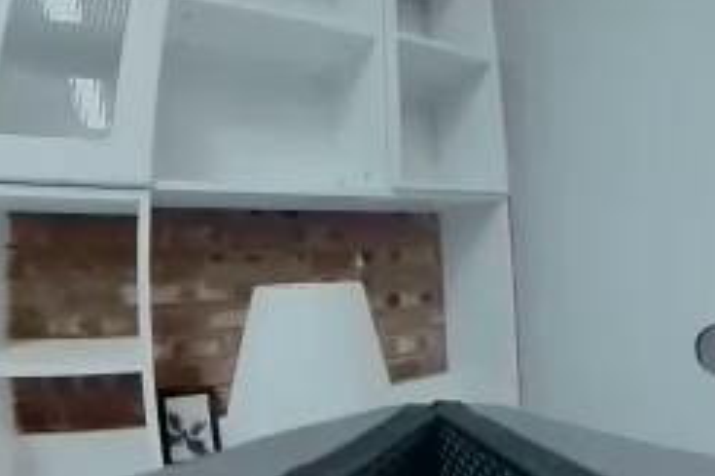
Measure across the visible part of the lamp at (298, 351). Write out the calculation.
Real size ≈ 17.3 cm
Opposite edges: (238, 368), (374, 332)
Apparent size = √((374 − 238)² + (368 − 332)²) = 141 px
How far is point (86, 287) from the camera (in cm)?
72.6
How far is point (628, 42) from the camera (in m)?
1.05
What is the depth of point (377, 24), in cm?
84.9
